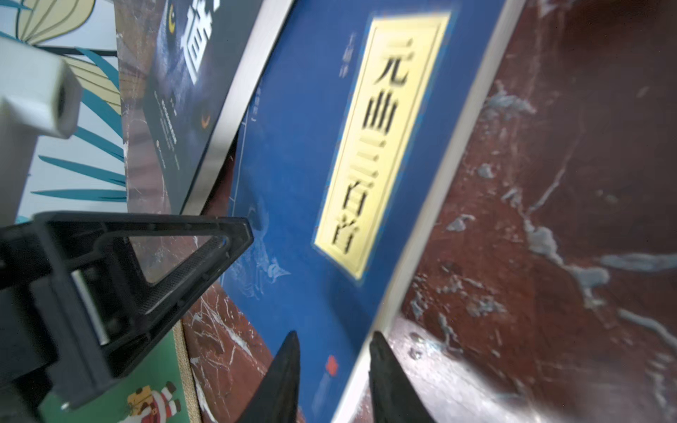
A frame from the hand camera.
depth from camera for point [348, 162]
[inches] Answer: Its depth is about 4.0 in.
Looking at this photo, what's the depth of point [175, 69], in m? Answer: Maybe 0.196 m.
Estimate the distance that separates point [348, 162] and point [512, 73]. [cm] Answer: 6.2 cm or so.
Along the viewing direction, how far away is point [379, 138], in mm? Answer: Approximately 92 mm.
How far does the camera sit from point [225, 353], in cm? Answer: It's 20.7 cm away.
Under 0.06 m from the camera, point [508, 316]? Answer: no
